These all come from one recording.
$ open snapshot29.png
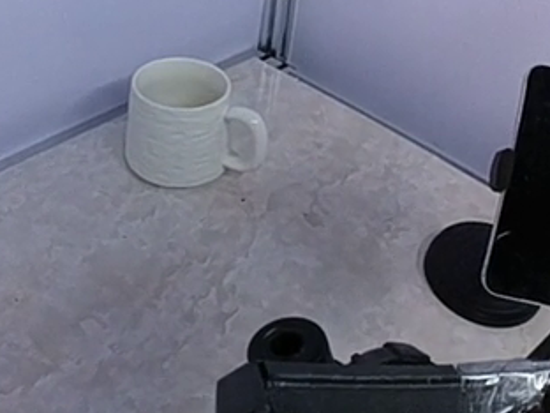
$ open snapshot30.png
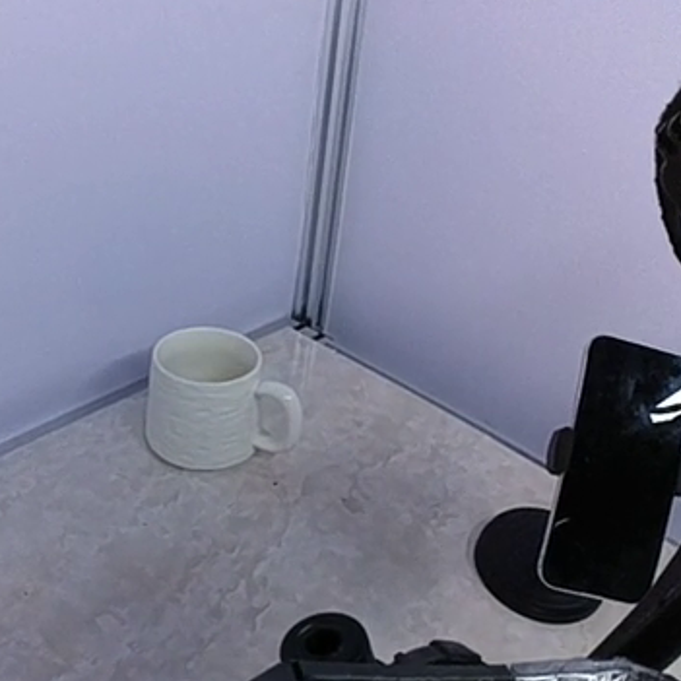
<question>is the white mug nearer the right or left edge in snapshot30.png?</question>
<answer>Left</answer>
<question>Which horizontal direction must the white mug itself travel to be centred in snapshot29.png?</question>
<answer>Right</answer>
